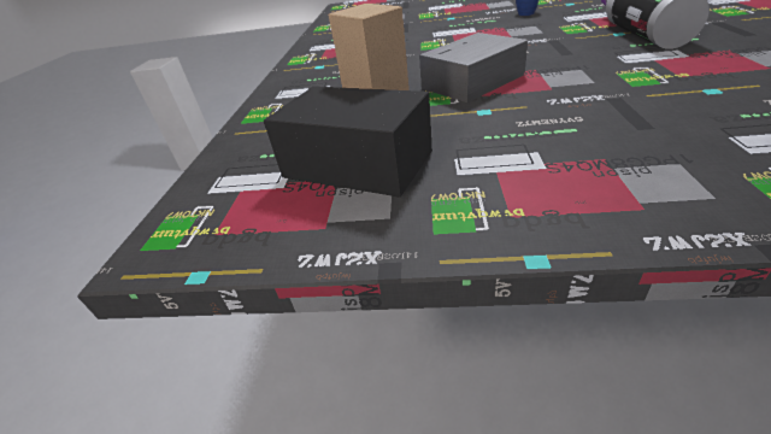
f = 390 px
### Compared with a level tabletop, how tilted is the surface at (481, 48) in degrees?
0 degrees

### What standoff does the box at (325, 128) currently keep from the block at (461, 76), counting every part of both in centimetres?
12 centimetres

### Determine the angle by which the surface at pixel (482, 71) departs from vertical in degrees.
0 degrees

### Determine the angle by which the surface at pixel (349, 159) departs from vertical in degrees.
0 degrees

